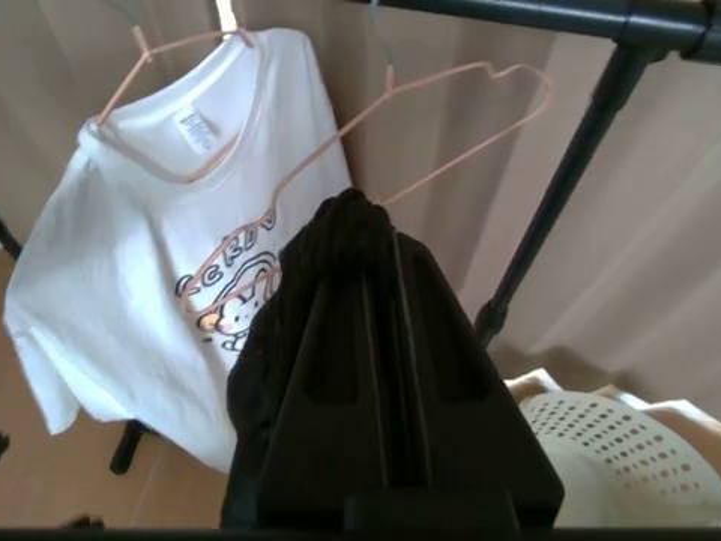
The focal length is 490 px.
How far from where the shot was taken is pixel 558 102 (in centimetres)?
57.6

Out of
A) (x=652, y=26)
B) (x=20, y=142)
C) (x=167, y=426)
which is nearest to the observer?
(x=652, y=26)

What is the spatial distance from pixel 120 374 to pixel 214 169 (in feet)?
0.879

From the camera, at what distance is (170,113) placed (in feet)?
1.396

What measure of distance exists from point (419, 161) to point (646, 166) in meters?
0.301

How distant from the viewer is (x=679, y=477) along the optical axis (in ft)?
3.404

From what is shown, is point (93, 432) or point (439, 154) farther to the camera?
point (93, 432)

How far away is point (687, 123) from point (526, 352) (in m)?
0.739

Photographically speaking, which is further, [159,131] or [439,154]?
[439,154]

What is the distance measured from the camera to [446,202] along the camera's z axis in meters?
0.797

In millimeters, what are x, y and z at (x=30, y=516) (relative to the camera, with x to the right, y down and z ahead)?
(-781, 582, 1106)

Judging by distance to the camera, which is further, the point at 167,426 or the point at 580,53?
the point at 167,426

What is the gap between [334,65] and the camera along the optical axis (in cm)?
59.1

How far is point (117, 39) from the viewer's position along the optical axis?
61.6 centimetres

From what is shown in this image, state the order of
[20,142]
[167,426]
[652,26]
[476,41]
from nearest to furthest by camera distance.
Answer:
[652,26], [476,41], [167,426], [20,142]

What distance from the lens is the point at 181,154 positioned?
451 mm

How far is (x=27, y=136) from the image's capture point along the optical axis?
0.825 meters

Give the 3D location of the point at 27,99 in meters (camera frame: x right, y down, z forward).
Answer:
(-0.529, -0.271, 0.744)

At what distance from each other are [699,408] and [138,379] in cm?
134.3

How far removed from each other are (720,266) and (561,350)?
441 mm

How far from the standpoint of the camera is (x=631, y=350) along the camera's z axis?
1102 mm

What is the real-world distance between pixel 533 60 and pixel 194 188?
1.273 ft

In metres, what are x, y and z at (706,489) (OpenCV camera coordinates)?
(0.686, 0.435, 0.983)
